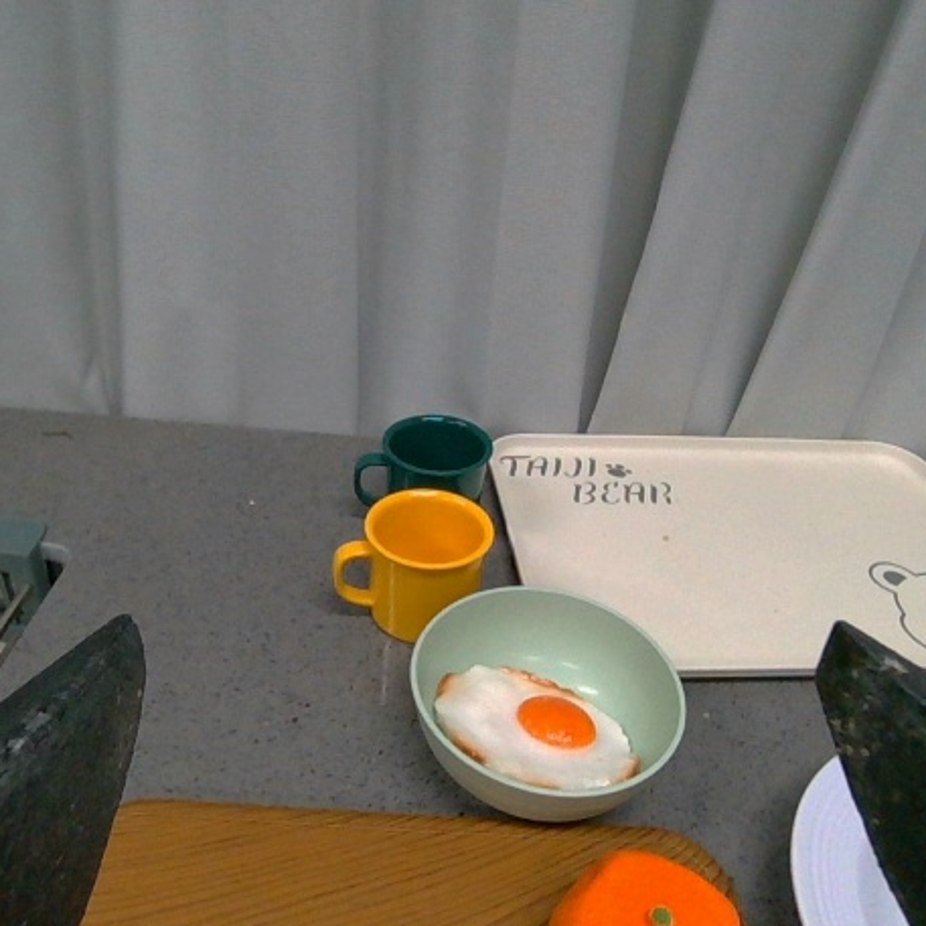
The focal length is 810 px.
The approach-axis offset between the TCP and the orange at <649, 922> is 3.6 inches.
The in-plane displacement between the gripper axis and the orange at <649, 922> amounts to 3.1 inches to the right and 8.0 inches down.
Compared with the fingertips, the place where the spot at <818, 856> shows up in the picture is lower.
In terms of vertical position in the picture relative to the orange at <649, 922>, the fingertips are further up.
